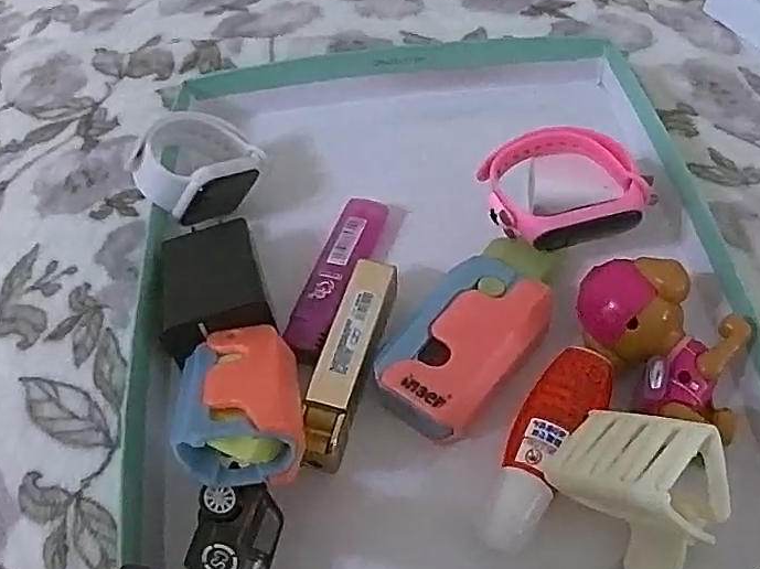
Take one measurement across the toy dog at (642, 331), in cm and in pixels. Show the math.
Actual span ≈ 6.2 cm
Edges: (577, 309), (737, 363)
Span in the image = √((737 - 577)² + (363 - 309)²) = 169 px
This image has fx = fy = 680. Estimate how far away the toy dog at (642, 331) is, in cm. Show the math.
Depth = focal length · actual span / span in the image = 680 · 6.2 / 169 = 24.9 cm
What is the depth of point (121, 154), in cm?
33.0
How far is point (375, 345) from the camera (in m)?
0.254
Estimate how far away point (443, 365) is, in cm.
23.8
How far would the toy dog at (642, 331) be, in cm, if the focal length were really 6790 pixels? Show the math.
Depth = focal length · actual span / span in the image = 6790 · 6.2 / 169 = 249.1 cm
